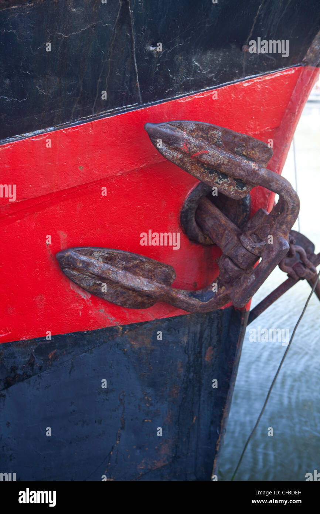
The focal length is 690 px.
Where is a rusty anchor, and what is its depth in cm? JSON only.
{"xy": [234, 242], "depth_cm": 260.6}
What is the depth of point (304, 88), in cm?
255.6
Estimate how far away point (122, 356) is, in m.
2.788
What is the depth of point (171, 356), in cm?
288.1
